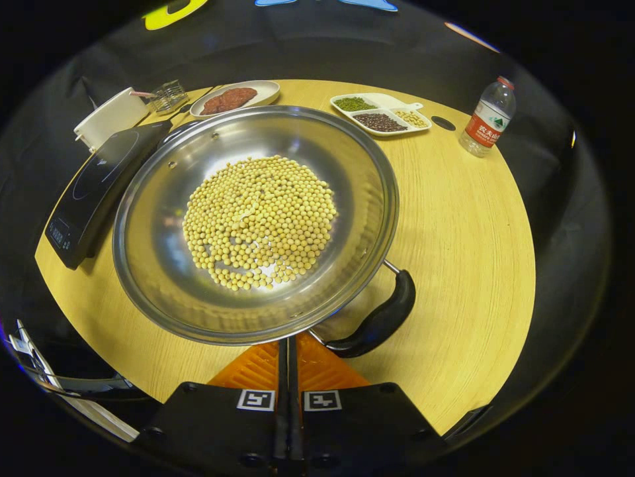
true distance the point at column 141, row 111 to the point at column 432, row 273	85 cm
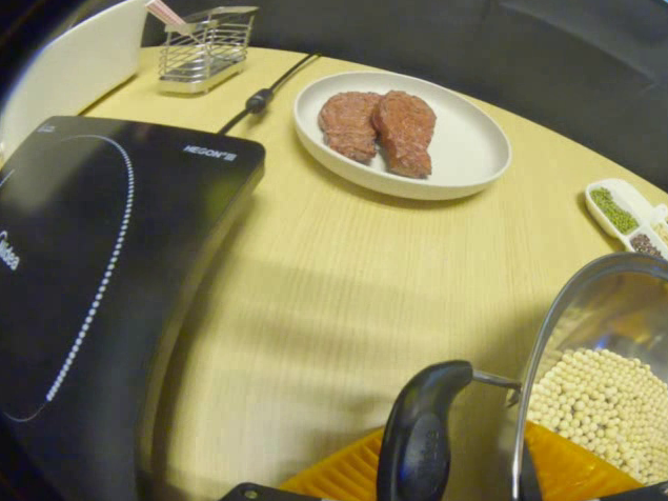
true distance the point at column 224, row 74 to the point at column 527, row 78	45 cm
